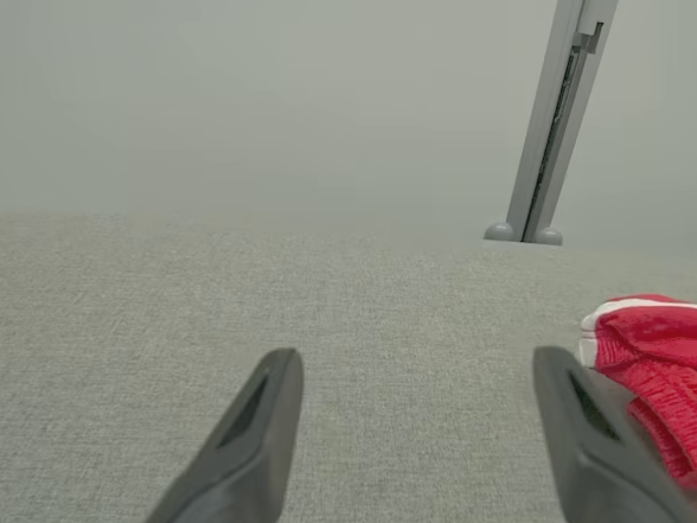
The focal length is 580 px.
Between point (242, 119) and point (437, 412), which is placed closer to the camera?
point (437, 412)

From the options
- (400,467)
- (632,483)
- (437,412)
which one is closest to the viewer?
(632,483)

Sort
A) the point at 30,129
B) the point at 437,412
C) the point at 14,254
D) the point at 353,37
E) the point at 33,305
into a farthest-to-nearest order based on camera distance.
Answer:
the point at 30,129
the point at 353,37
the point at 14,254
the point at 33,305
the point at 437,412

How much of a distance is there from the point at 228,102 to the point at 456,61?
0.275 meters

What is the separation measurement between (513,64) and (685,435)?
0.584m

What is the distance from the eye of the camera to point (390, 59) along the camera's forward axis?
0.703 metres

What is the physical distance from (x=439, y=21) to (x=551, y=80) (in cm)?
15.4

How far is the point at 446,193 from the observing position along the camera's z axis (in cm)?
77.9

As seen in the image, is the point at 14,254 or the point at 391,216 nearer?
the point at 14,254

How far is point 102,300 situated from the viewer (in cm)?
33.4

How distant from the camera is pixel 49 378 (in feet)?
0.898

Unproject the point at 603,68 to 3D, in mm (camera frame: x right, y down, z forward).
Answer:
(309, -236, 694)

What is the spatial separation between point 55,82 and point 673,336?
72.3 cm

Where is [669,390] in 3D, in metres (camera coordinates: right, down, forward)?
(0.134, 0.053, 0.223)

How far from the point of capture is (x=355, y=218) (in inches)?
31.36

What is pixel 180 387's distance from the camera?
0.268 meters

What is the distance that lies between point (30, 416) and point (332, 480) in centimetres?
12.9

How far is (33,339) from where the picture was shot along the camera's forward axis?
0.300 meters

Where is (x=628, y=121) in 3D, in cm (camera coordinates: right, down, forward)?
(35.8, -18.1, 72.2)

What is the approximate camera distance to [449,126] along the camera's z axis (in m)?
0.737

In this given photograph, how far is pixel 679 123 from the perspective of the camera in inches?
28.27

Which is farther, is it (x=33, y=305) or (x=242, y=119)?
(x=242, y=119)

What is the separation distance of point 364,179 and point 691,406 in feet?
1.958
